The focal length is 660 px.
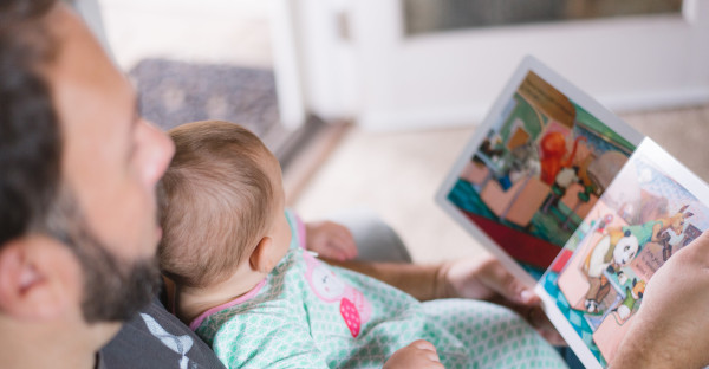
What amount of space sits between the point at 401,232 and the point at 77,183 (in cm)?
154

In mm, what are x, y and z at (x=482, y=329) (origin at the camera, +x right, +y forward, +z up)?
(217, 1111, -245)

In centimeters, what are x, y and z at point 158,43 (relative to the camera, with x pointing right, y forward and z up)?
(-94, 317, 68)

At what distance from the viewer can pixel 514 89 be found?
1107 mm

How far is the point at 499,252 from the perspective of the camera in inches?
46.0

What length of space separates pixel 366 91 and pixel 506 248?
1.44 meters

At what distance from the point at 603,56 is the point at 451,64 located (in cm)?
54

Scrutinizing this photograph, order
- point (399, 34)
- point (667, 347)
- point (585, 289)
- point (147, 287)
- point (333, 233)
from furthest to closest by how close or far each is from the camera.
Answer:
point (399, 34), point (333, 233), point (585, 289), point (667, 347), point (147, 287)

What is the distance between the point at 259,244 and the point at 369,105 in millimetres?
1652

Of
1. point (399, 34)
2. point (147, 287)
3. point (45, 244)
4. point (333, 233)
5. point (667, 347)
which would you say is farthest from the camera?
point (399, 34)

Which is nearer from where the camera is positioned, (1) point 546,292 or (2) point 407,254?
(1) point 546,292

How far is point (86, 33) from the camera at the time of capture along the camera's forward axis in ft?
1.91

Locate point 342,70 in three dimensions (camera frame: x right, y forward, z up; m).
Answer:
(-0.05, 2.54, 0.44)

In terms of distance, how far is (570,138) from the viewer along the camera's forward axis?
1.03 metres

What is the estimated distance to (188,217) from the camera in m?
0.85

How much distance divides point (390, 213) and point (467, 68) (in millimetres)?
682

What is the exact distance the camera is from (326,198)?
7.30ft

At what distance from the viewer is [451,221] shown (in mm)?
2076

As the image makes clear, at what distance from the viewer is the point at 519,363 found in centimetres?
106

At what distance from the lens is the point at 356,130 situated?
2.57m

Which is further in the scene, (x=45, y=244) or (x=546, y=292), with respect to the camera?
(x=546, y=292)

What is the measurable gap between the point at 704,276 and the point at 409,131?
1.79 metres

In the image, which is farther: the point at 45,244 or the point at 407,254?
the point at 407,254
